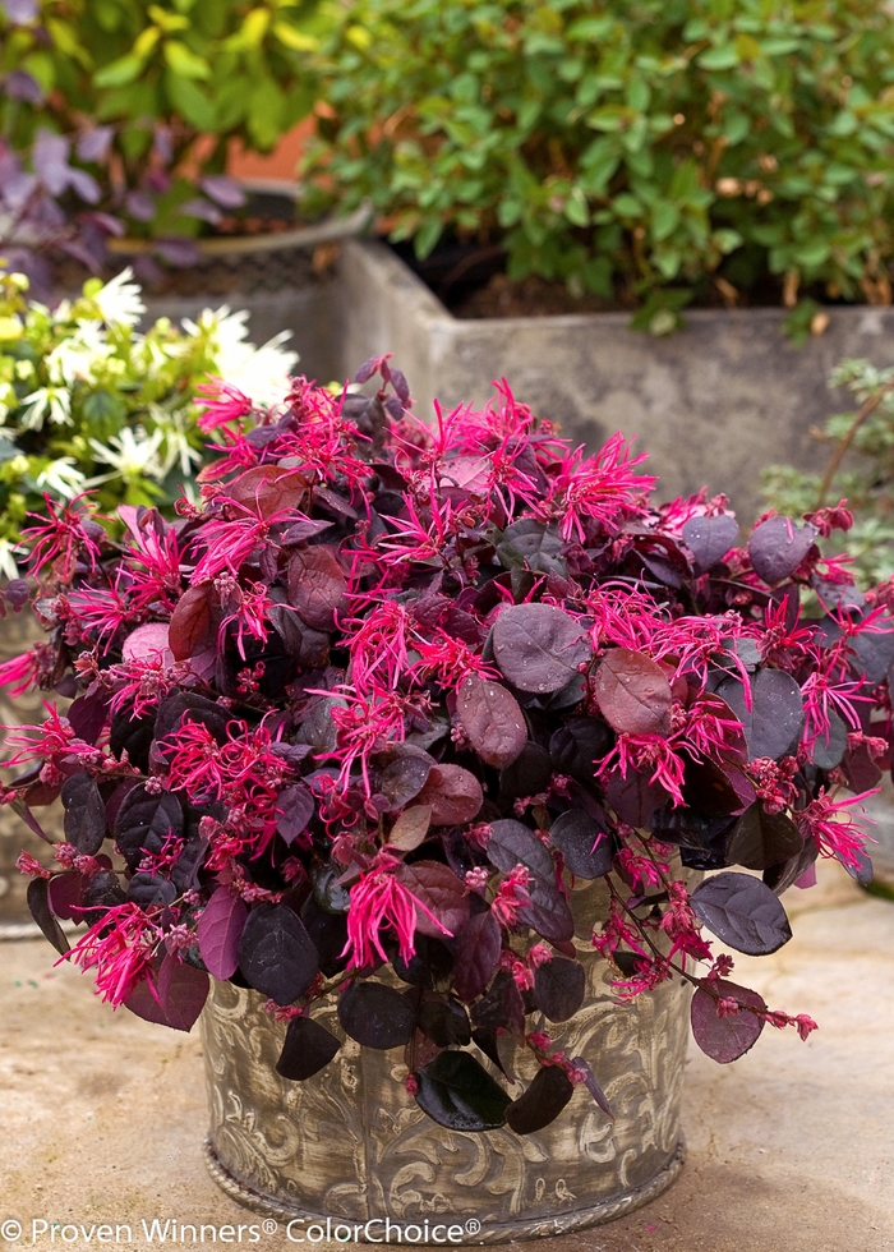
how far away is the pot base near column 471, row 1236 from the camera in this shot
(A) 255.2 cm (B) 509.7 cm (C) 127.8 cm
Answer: C
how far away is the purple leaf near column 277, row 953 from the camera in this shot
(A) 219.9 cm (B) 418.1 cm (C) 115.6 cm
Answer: C
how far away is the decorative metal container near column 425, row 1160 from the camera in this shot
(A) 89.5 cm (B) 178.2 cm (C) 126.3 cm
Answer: C
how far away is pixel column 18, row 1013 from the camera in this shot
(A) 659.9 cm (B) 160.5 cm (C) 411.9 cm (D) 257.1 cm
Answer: B
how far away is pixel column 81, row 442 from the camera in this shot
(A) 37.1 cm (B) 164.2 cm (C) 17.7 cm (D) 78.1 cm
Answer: B
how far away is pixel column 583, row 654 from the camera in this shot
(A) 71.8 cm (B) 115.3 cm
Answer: B
